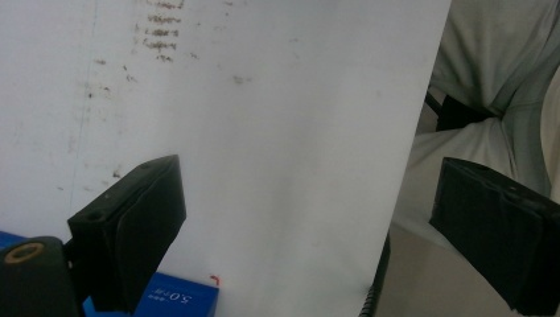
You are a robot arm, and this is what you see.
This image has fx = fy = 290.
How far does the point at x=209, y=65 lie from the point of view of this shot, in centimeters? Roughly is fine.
25 centimeters
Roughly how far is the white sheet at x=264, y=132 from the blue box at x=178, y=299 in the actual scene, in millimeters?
167 millimeters
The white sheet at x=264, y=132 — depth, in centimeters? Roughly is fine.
26 centimeters
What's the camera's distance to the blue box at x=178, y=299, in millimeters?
254 millimeters
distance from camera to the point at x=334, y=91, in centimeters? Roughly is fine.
25 centimeters
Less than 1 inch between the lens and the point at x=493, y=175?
no
